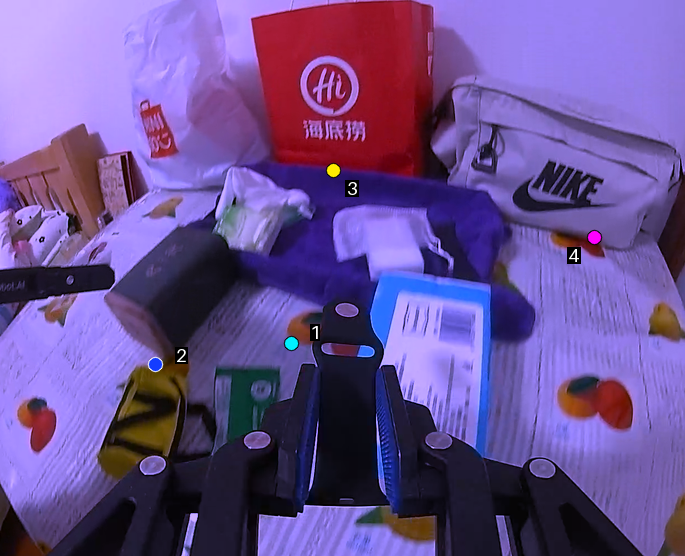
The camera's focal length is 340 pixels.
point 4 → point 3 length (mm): 378
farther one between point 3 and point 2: point 3
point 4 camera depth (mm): 365
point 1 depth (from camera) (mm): 299
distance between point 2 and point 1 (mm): 138
